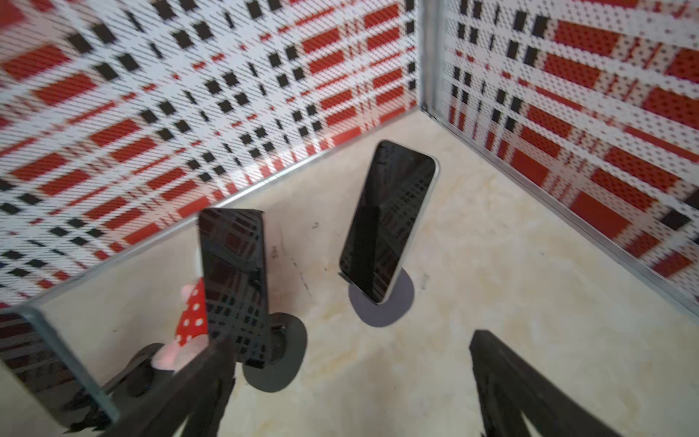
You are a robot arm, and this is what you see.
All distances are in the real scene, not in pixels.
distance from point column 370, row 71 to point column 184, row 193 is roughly 17.5 inches
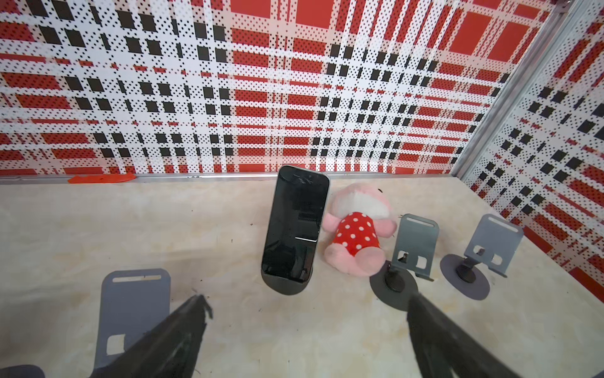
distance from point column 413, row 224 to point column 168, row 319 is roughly 12.9 inches
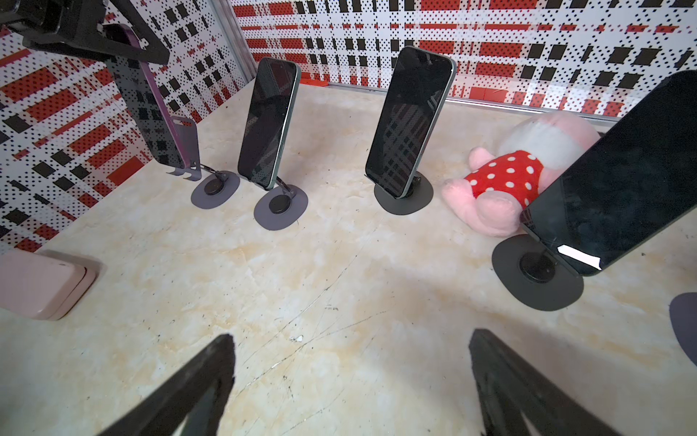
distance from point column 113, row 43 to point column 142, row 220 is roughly 11.4 inches
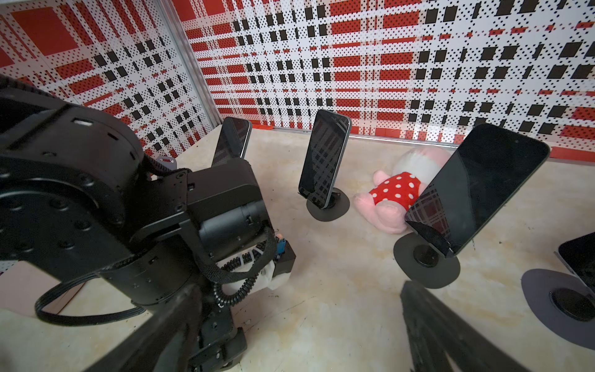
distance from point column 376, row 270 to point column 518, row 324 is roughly 6.2 inches
